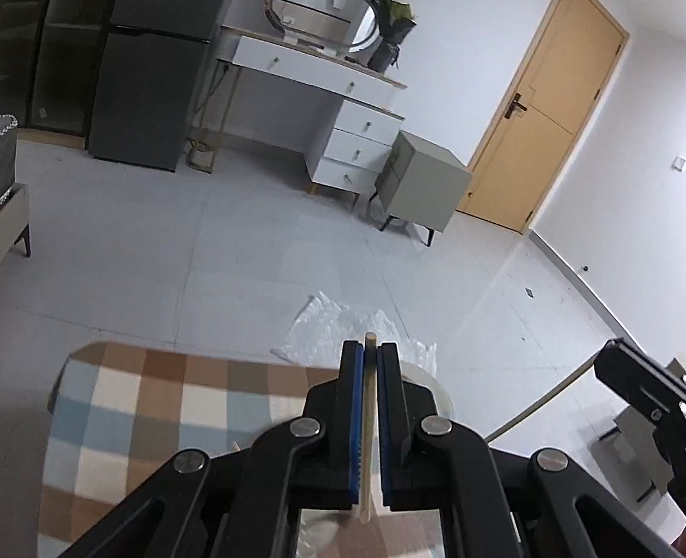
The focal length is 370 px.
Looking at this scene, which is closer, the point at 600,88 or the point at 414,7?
the point at 414,7

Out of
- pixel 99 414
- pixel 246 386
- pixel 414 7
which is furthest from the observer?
pixel 414 7

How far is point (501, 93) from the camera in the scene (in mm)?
2184

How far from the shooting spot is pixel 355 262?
161.0 cm

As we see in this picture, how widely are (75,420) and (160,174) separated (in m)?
1.466

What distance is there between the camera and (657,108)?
6.022ft

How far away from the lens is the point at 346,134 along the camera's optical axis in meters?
1.741

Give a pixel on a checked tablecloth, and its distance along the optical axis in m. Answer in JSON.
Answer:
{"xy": [170, 414], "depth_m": 0.425}

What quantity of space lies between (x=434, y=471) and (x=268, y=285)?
1.234 metres

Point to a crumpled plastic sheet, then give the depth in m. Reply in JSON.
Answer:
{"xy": [333, 329], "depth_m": 1.185}

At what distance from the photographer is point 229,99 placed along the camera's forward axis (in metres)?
1.802

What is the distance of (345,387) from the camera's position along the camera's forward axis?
0.095 m

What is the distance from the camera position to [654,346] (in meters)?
1.857

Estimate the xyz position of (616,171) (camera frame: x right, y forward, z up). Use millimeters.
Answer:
(2133, 2249, 828)

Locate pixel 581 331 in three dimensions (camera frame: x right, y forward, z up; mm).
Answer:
(1459, 1939, -340)

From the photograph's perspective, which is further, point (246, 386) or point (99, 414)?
point (246, 386)

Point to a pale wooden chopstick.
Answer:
(367, 432)

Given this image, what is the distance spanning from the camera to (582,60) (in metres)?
2.061

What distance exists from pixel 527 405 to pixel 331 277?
0.914m

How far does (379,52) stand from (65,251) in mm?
1811
